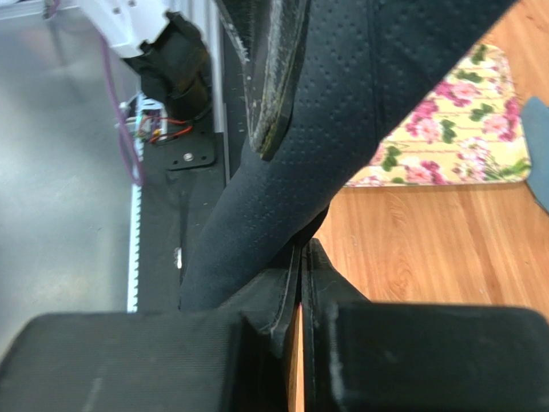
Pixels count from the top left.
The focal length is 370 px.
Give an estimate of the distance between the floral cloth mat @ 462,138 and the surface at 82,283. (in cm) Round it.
The real-world distance between the floral cloth mat @ 462,138 and the surface at 82,283 is approximately 53 centimeters.
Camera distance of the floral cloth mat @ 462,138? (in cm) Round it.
The floral cloth mat @ 462,138 appears at a camera distance of 47 centimeters.
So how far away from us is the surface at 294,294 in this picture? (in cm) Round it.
The estimated depth of the surface at 294,294 from the camera is 9 centimeters.
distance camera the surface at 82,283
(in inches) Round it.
Relative to the camera, the surface at 82,283 sits at a depth of 19 inches.
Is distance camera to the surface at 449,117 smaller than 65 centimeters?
yep
